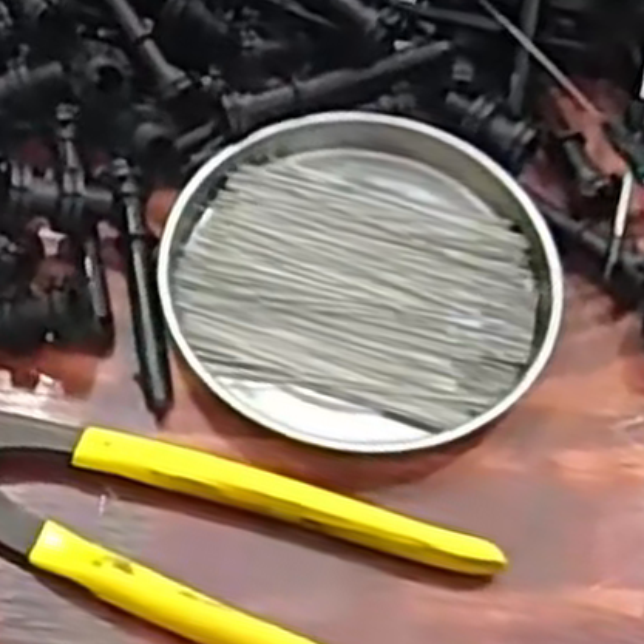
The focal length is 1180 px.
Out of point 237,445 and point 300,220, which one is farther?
point 300,220

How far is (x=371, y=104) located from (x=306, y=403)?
12.5 cm

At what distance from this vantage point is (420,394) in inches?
15.86

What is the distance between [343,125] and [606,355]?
126 millimetres

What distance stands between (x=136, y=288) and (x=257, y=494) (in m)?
0.09

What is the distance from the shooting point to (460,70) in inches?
18.02

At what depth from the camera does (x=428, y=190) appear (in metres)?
0.45

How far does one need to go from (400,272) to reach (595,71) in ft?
0.43

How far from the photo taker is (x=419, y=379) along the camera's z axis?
406 mm

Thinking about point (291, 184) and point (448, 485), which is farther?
point (291, 184)

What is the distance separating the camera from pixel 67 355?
15.87 inches

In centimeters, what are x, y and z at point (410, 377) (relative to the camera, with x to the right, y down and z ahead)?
(2.9, 1.8, 40.7)

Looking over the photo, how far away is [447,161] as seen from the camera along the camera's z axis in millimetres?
445

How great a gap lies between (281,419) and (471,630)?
87 mm

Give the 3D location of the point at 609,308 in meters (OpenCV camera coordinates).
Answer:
(0.101, -0.006, 0.430)

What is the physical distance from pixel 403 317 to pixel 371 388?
0.096 feet

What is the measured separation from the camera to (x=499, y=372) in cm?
40.4

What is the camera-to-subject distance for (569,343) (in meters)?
0.42

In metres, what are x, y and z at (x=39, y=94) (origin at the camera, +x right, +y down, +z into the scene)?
(-0.108, -0.087, 0.436)

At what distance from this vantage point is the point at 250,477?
1.242ft

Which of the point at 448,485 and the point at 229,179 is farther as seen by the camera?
the point at 229,179
